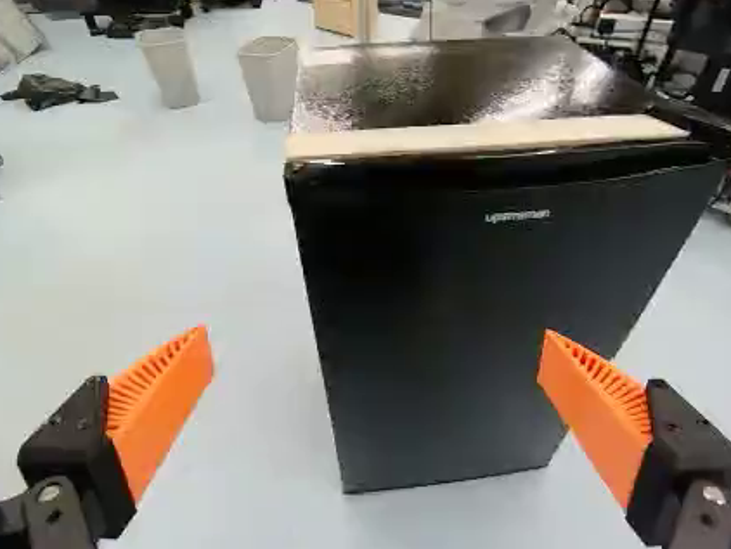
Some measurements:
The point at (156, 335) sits 51.5in from the camera.
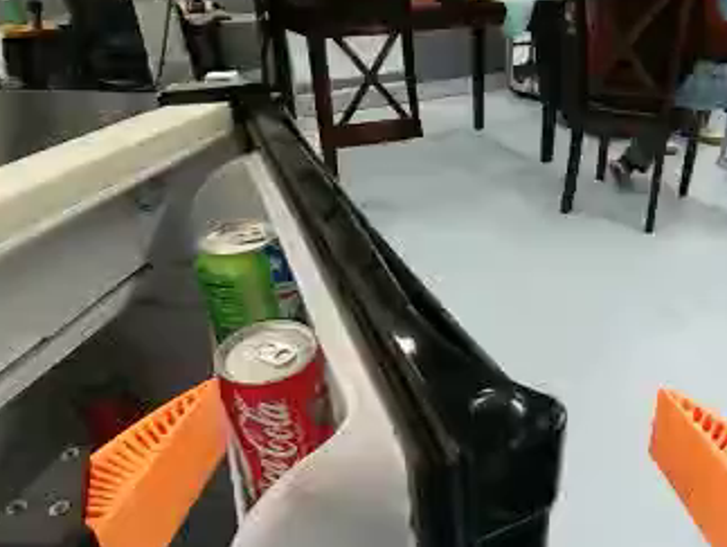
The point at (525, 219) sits 84.9in from the camera.
